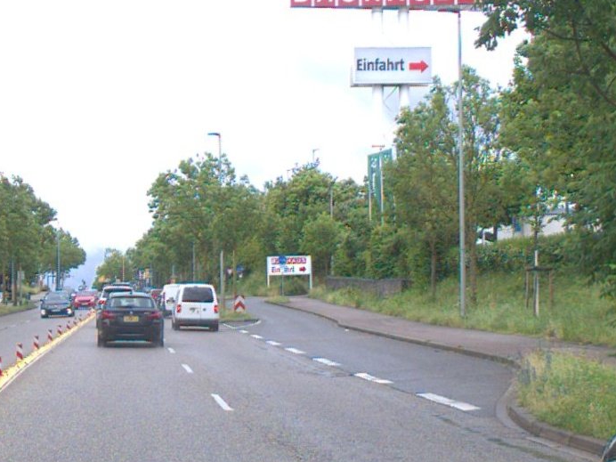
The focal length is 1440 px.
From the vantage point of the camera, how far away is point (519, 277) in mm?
54232

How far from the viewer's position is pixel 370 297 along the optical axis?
7965 centimetres

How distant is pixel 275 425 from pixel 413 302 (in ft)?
153

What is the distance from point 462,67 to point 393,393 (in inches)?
1265

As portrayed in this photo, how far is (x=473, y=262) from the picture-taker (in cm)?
5374

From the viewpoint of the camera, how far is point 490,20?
15.8 meters

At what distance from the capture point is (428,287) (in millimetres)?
69684

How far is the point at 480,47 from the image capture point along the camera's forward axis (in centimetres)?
1619

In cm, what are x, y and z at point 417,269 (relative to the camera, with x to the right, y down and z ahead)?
(530, 179, 7160)

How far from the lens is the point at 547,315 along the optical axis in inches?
1733

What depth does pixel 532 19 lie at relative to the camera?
15.6 m

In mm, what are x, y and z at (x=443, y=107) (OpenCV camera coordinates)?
(4790, -4226, 53055)

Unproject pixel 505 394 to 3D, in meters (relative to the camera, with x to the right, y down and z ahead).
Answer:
(2.90, 2.33, 21.97)

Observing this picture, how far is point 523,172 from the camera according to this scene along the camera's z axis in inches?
1736
